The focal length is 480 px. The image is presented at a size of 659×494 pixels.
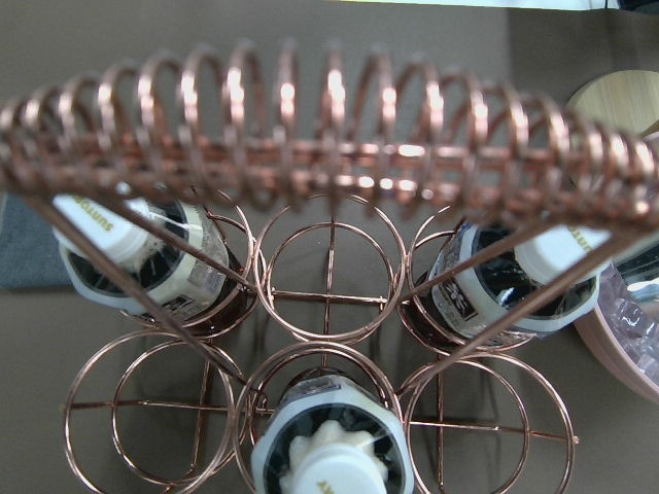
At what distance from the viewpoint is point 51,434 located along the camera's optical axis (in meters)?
0.346

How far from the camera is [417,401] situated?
1.164 feet

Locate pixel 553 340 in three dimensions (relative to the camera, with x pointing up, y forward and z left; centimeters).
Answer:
(-7.4, 36.9, -17.3)

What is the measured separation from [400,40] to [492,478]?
37.6cm

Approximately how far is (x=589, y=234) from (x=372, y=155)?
11.4 centimetres

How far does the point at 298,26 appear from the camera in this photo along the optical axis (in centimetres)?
44.6

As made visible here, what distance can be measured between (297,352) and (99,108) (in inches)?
9.85

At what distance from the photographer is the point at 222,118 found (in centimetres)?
41.9

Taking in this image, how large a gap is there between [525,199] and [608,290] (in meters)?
0.268

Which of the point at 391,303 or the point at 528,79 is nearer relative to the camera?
the point at 391,303

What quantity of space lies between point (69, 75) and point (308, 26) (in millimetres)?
222

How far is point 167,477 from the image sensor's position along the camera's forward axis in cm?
33.9

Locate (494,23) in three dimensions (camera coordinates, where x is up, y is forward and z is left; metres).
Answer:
(0.210, 0.449, -0.155)

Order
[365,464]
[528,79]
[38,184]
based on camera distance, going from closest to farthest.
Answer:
1. [38,184]
2. [365,464]
3. [528,79]

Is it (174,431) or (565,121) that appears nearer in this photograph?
(565,121)

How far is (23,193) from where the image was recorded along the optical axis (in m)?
0.077

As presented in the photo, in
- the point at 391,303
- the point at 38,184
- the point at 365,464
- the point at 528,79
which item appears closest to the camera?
the point at 38,184

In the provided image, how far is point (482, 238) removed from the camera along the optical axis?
0.681 feet

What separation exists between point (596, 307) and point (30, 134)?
0.293 meters

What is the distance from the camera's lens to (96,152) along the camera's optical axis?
8.1 centimetres

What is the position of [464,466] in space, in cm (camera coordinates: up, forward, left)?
(-16.0, 34.3, -9.7)

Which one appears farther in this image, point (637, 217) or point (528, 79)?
point (528, 79)

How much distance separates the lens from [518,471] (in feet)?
0.959
